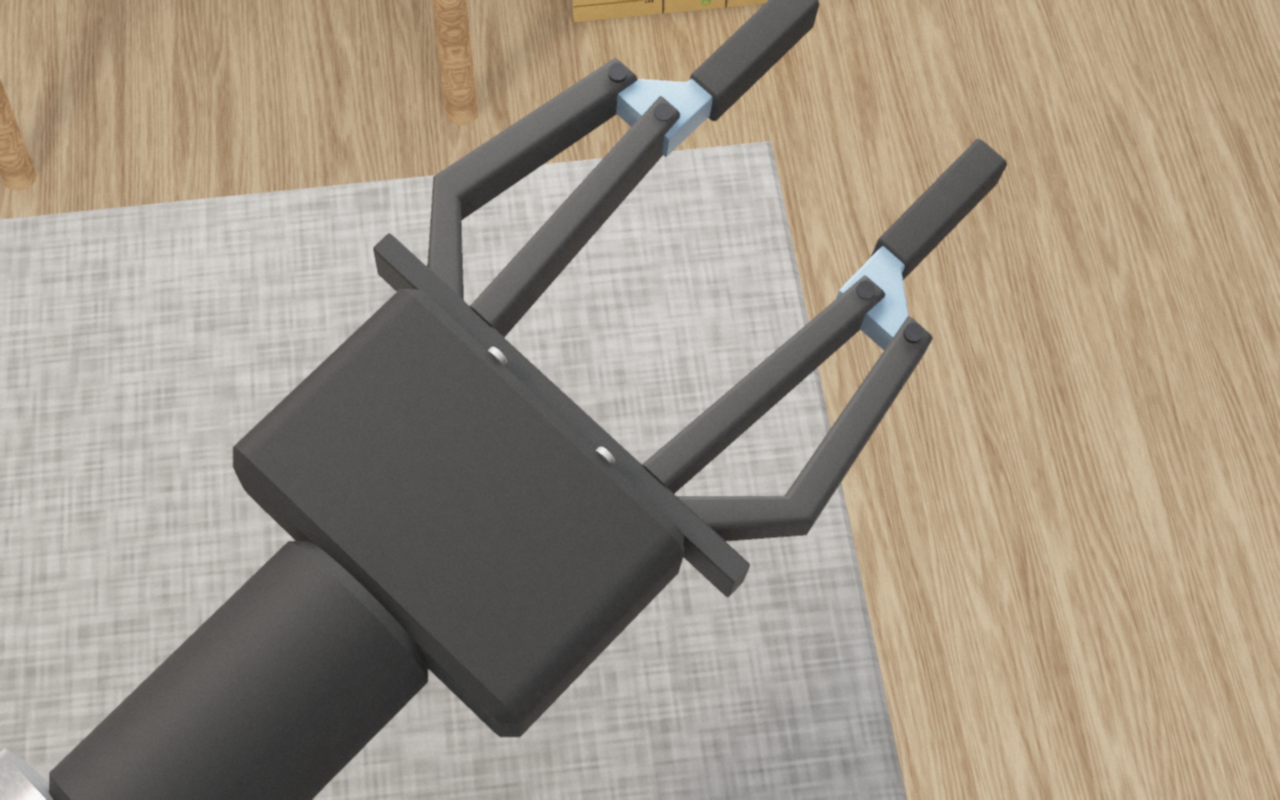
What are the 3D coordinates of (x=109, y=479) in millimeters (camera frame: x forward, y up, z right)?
(632, -23, -154)

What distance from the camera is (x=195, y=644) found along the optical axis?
0.47 meters

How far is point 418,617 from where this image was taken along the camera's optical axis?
47.2cm

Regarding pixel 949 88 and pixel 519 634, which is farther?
pixel 949 88

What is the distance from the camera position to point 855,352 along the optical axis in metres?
1.74

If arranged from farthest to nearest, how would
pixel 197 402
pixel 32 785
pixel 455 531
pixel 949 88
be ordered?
pixel 949 88 → pixel 197 402 → pixel 455 531 → pixel 32 785

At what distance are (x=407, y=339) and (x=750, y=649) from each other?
6.32 inches

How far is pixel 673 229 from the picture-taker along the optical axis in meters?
0.68

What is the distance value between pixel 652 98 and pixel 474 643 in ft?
0.46

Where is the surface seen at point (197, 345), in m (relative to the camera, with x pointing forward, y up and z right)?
(0.658, 0.017, -0.134)

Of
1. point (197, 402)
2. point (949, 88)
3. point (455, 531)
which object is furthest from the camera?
point (949, 88)

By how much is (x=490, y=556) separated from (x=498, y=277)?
0.225 feet

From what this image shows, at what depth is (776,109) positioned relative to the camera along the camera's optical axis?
188.4cm

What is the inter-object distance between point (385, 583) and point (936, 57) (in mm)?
1515

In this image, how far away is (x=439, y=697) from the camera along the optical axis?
0.59m

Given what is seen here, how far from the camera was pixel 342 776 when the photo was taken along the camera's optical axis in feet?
1.91

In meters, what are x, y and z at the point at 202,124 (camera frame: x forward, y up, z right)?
(1.879, 0.238, -0.379)

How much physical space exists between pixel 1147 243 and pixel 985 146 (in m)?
1.33

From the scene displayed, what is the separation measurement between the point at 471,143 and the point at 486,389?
1.40 metres

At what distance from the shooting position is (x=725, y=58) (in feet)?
1.72

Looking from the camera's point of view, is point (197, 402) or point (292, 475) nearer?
point (292, 475)

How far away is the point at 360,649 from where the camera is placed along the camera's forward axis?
0.47m

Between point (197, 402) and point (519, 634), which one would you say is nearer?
point (519, 634)
